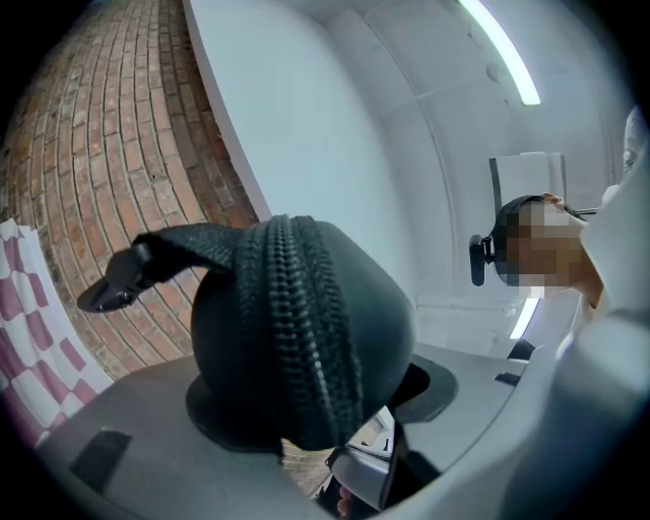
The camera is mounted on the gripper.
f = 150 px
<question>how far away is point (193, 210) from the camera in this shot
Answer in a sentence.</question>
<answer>The depth at point (193, 210) is 1.2 feet.</answer>
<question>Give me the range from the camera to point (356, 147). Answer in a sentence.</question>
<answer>Along the camera's viewing axis, point (356, 147) is 2.7 feet out.</answer>
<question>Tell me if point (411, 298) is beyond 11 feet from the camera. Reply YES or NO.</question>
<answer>NO</answer>
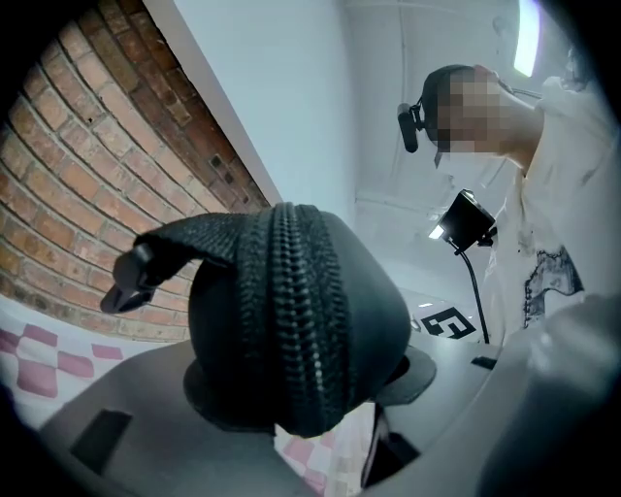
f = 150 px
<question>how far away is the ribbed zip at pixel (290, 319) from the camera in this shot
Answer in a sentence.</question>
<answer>The depth at the ribbed zip at pixel (290, 319) is 0.2 feet.</answer>
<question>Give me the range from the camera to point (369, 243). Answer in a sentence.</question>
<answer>Along the camera's viewing axis, point (369, 243) is 9.5 feet out.</answer>
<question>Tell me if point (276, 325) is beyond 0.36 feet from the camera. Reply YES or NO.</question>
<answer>NO</answer>
